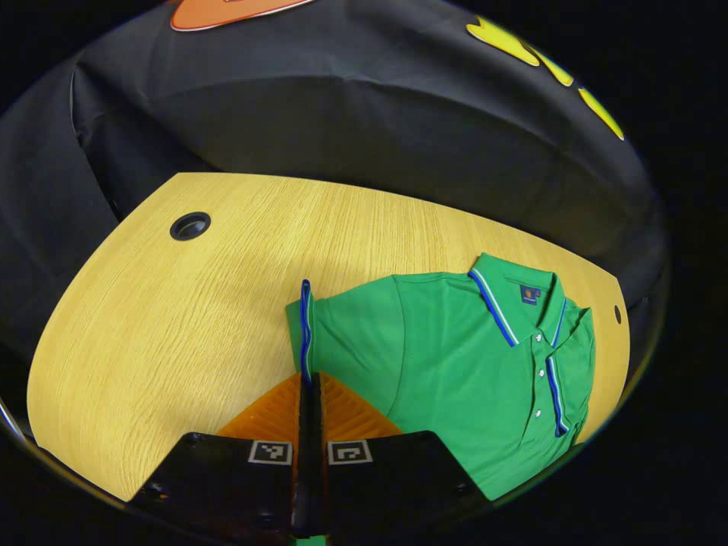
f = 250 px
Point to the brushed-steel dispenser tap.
I can't spot any brushed-steel dispenser tap.
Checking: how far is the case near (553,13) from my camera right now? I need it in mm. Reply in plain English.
I can't tell, because I don't see any case.
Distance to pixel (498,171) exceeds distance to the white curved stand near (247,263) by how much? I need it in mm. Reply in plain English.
This image doesn't seem to have a white curved stand in it.
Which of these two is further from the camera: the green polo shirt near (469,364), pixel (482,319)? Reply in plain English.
Looks like pixel (482,319).
